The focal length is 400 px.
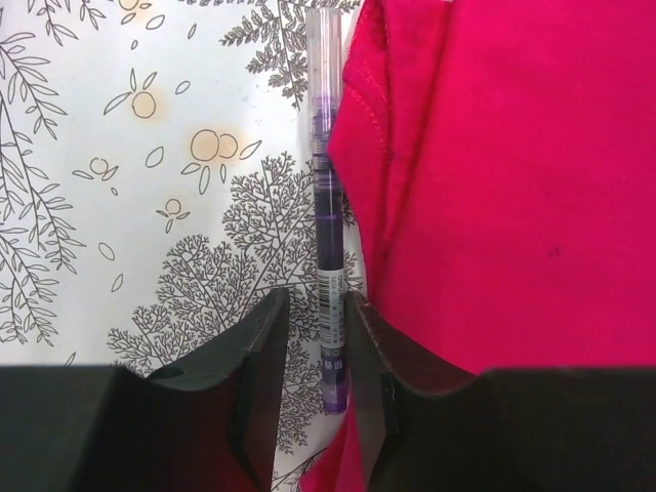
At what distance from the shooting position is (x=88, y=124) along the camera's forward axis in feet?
0.447

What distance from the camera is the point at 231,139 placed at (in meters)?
0.141

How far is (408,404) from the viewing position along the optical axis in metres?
0.045

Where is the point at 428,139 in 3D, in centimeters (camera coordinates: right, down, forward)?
(3.4, -3.5, 12.6)

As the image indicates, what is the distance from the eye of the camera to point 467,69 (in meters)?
0.126

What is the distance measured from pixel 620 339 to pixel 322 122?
132mm

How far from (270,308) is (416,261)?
5.0 cm

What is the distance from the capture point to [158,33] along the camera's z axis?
0.435ft

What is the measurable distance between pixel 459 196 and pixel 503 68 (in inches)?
1.69

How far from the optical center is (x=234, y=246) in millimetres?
148

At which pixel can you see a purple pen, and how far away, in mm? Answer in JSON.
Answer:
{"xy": [327, 206], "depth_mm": 139}

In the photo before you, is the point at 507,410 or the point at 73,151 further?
the point at 73,151

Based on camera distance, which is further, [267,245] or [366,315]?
[267,245]

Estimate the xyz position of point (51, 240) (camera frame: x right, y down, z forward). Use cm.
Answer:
(-9.6, -0.3, 14.3)

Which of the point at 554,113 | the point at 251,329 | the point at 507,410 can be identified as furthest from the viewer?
the point at 554,113

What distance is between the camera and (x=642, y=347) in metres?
0.146

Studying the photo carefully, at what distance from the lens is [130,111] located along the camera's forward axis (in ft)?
0.448
